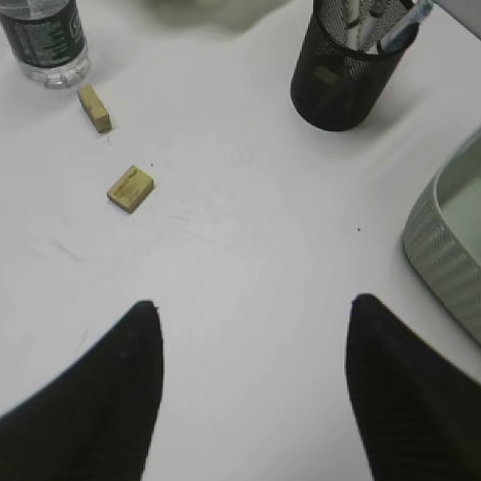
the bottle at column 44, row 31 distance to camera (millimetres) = 368
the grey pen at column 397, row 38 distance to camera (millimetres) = 376
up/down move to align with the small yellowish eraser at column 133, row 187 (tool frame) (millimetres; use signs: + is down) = +60
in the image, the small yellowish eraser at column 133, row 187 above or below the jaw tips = above
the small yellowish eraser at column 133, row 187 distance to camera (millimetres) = 390
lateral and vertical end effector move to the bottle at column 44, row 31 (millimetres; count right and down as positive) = -148, -51
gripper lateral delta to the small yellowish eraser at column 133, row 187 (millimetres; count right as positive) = -91
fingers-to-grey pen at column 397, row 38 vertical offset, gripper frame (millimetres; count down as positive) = -46
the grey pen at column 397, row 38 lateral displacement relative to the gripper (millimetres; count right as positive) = +109
